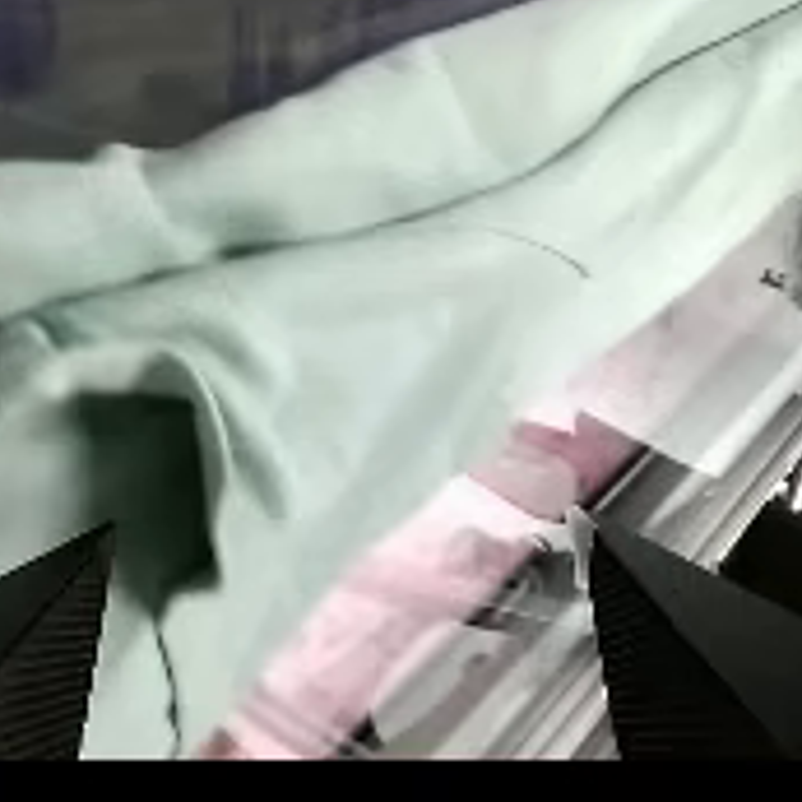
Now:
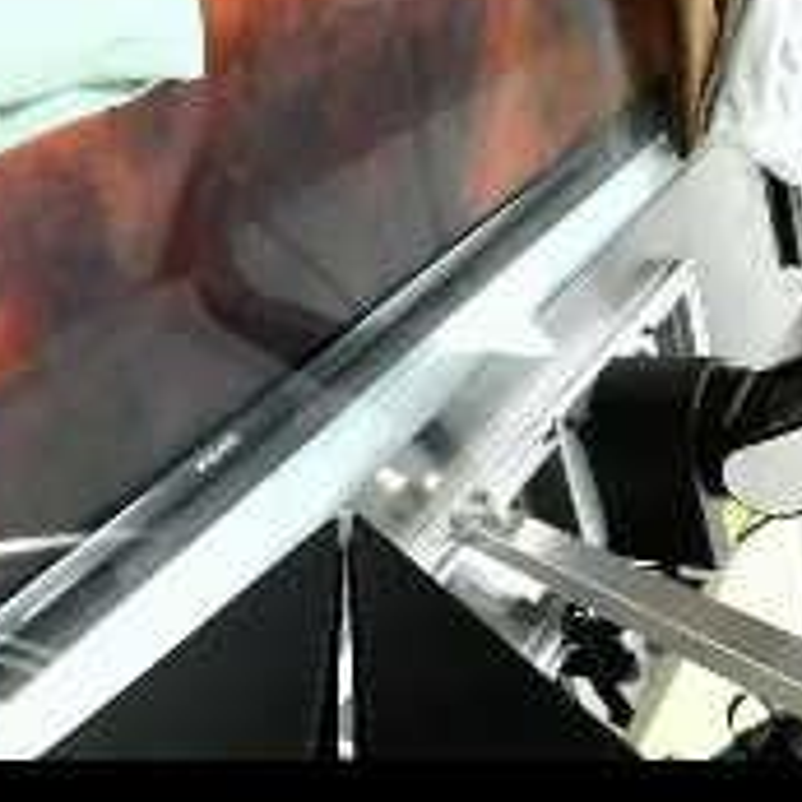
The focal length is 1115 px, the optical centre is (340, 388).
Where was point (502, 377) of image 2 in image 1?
[688, 522]
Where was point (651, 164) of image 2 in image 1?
out of view
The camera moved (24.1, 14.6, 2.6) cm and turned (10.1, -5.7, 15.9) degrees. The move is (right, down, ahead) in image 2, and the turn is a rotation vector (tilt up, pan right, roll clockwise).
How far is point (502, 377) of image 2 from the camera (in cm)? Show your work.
In image 1: (688, 522)
Lens distortion: small
Without the rotation = (688, 522) rotated by (-10.1, 5.7, -15.9) degrees = (879, 609)
Shift in x = 879 - 502 = 377 px
Pixels from centre = 879 - 340 = 539 px
Depth = (focal length * move right - pixels from centre * move ahead) / shift = (1115 * 24.1 - 539 * 2.6) / 377 = (26871.5 - 1401.4) / 377 = 25470.1 / 377 = 67.6 cm
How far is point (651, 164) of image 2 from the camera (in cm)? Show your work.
In image 1: out of view, so can't triangulate
Depth by eye ≈ 81.5 cm
